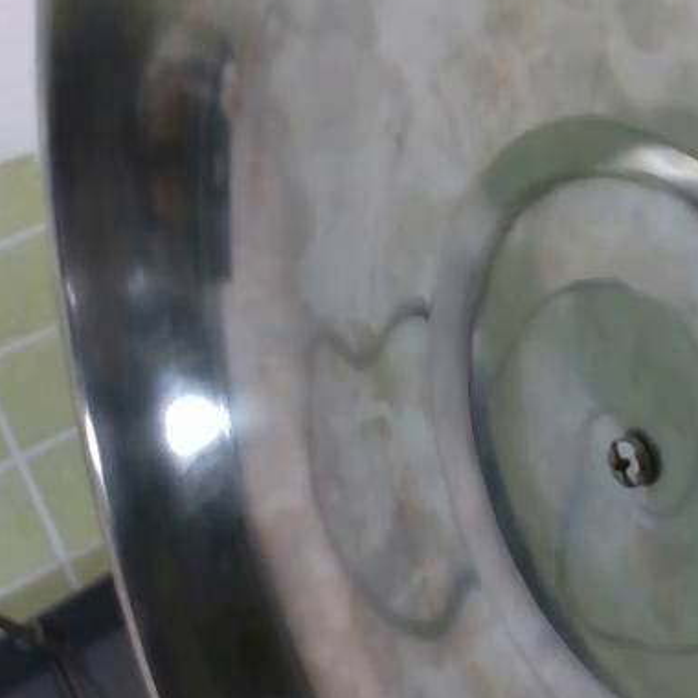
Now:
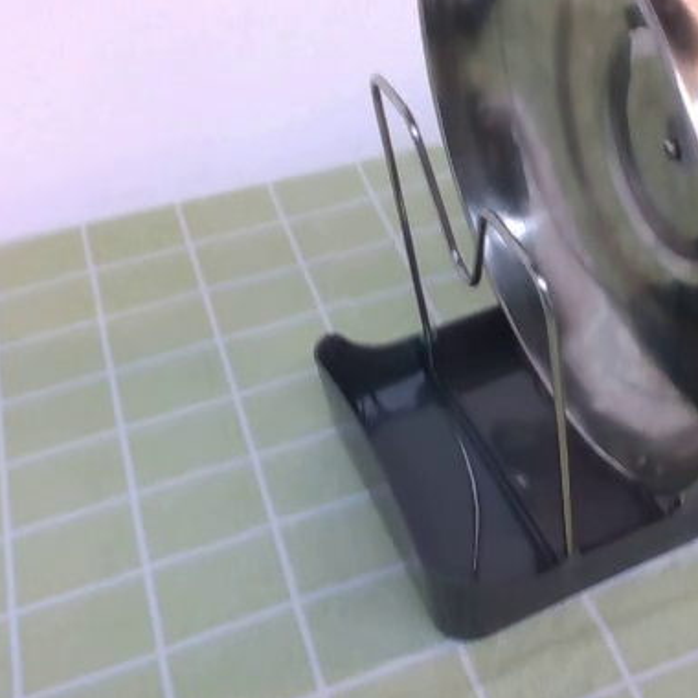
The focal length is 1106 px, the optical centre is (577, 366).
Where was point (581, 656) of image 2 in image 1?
out of view
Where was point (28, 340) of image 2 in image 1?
out of view
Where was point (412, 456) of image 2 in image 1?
out of view
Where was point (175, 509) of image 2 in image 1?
out of view
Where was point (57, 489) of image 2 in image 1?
out of view
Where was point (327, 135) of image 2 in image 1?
out of view
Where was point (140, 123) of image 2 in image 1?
out of view
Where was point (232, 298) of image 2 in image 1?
out of view
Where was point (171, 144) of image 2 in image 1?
out of view
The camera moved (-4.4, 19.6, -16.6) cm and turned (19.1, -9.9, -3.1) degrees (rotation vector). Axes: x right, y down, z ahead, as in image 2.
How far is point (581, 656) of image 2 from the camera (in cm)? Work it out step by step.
Match in image 1: out of view, so can't triangulate
Estimated depth ≈ 37.8 cm
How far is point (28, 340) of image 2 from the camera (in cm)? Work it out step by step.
Match in image 1: out of view, so can't triangulate
Estimated depth ≈ 50.4 cm
